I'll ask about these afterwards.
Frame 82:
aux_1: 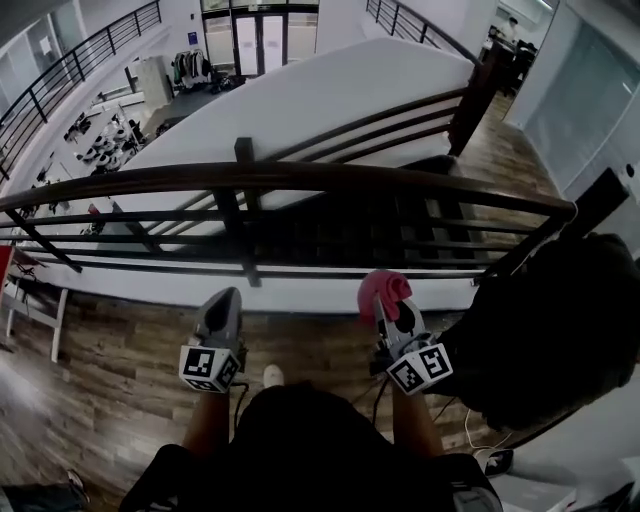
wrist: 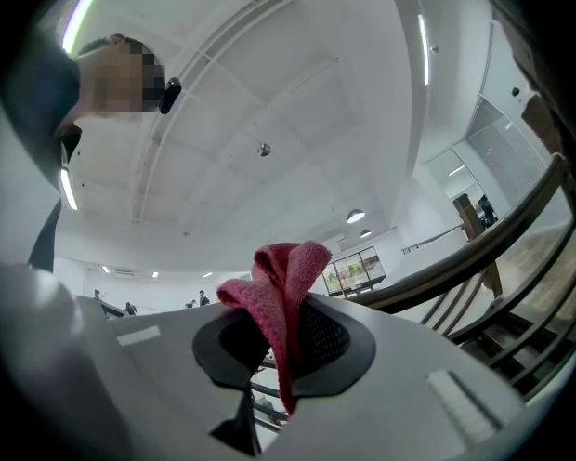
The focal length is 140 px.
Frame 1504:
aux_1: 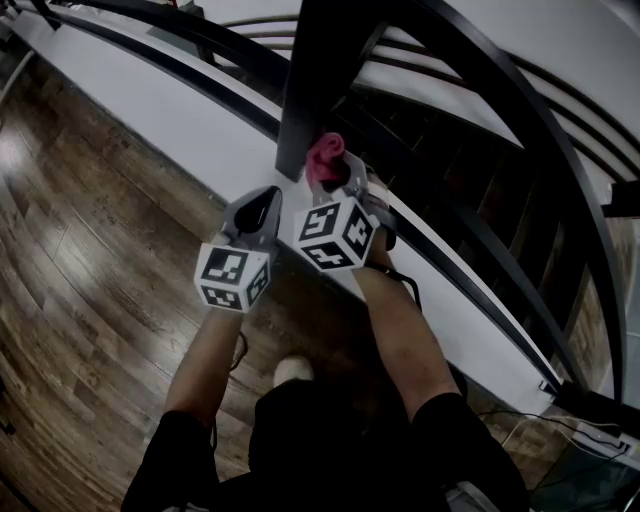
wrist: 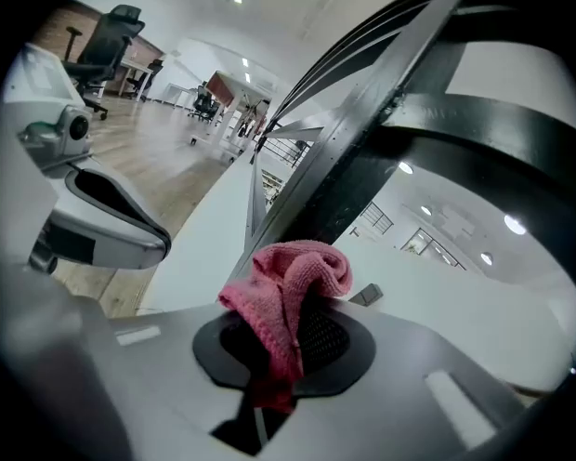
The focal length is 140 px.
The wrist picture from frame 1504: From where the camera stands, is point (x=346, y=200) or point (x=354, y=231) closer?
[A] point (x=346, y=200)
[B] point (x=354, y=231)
A
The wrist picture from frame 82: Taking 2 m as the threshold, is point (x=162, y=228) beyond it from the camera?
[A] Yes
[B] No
A
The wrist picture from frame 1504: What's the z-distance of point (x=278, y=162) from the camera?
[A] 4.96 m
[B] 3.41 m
B
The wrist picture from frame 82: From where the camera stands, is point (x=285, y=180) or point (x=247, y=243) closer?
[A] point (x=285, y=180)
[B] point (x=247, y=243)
A
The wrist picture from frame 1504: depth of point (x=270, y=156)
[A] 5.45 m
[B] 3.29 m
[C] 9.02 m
B
